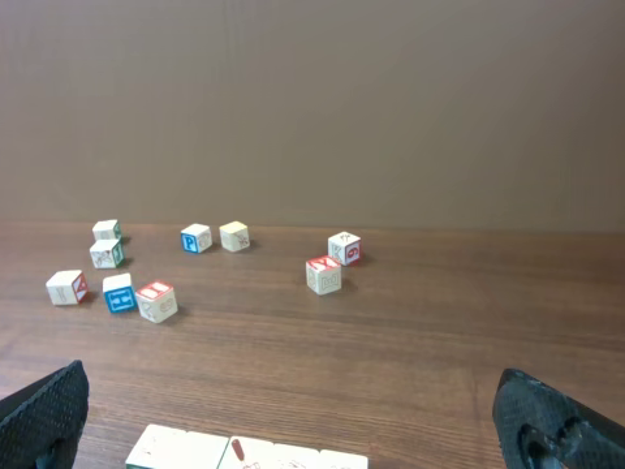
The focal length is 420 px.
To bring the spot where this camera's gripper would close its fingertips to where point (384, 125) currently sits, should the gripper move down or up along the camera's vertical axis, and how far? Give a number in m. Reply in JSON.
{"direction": "up", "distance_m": 0.182}

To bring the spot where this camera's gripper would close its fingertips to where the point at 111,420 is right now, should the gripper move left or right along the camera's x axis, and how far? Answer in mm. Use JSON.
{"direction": "left", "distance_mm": 154}

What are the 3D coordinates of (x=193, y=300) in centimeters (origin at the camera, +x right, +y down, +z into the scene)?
(-13.6, 7.5, 47.5)

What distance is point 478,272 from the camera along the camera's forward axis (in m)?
0.505

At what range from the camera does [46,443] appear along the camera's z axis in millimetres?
78

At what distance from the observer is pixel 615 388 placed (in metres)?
0.338

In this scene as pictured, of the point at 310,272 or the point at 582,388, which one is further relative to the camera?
the point at 310,272

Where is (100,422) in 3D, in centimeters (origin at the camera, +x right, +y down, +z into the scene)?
(-16.6, 14.8, 32.2)

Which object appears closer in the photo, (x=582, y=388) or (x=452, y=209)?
(x=582, y=388)

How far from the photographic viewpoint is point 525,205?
0.598m

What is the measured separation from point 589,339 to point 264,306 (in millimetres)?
310

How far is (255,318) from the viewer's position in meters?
0.439

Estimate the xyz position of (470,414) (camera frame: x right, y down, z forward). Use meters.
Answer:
(0.117, 0.134, 0.318)

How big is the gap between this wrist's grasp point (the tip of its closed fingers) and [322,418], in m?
0.248

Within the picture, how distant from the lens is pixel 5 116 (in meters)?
0.654

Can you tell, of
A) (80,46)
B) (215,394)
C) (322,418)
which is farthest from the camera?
(80,46)

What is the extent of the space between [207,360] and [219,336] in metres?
0.034

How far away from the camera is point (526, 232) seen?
0.598 meters

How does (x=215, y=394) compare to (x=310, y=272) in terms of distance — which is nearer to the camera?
(x=215, y=394)

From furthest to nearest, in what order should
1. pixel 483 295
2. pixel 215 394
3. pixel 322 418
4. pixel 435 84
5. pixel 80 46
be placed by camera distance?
pixel 80 46 > pixel 435 84 > pixel 483 295 > pixel 215 394 > pixel 322 418

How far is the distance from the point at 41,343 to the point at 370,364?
33.0 centimetres

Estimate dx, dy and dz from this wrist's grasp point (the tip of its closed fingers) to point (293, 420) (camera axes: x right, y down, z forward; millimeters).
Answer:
(-10, 106, 224)

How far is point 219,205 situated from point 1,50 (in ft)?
1.304

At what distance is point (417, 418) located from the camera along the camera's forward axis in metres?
0.317

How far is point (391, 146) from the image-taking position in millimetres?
588

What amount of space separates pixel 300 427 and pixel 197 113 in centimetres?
46.2

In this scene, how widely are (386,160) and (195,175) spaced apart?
0.948 ft
